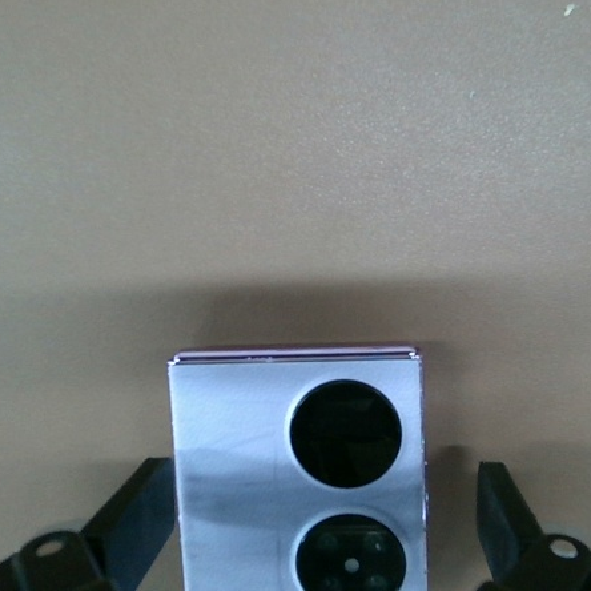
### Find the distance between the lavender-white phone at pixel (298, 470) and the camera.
5.7 inches

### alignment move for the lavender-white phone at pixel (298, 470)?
left 0.3 inches, up 0.4 inches

